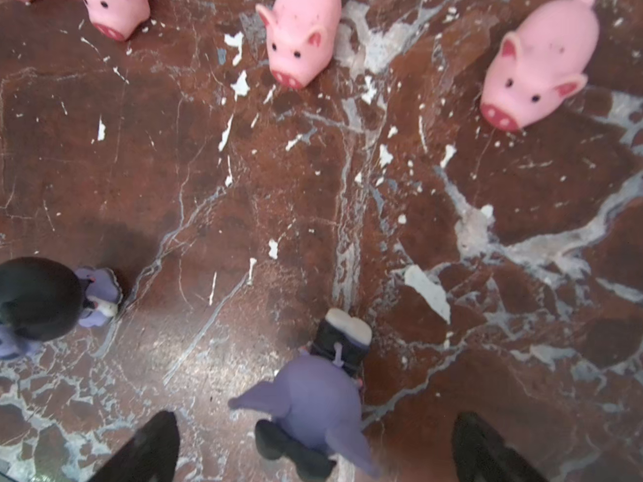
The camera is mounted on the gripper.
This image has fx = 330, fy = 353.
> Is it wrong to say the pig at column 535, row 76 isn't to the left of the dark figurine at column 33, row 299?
no
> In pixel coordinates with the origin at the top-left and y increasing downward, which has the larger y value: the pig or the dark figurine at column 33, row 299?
the dark figurine
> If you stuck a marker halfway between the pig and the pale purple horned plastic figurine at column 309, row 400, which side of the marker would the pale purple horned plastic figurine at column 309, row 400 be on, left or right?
left
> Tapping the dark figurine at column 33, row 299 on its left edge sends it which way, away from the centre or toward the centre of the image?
toward the centre
